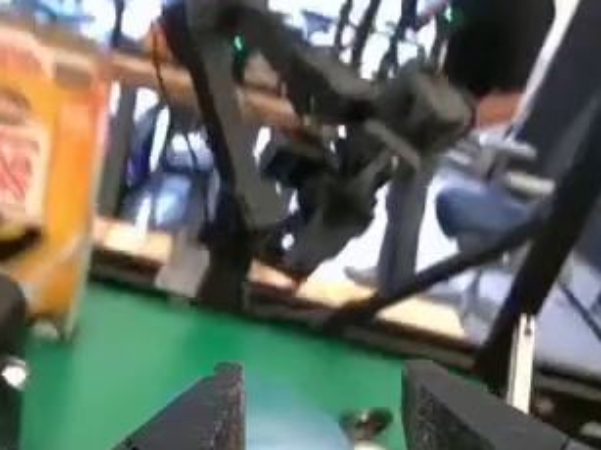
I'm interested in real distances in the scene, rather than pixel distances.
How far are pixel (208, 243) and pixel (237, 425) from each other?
711 mm.
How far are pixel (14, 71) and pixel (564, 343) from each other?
3239 mm.
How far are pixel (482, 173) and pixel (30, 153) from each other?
2568 mm.
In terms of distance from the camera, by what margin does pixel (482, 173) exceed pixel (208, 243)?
2106 mm.
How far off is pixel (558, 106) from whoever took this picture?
3183 mm.
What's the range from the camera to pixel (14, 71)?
531 mm.
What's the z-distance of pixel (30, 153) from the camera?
557 mm.
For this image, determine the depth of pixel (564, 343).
3260 mm.
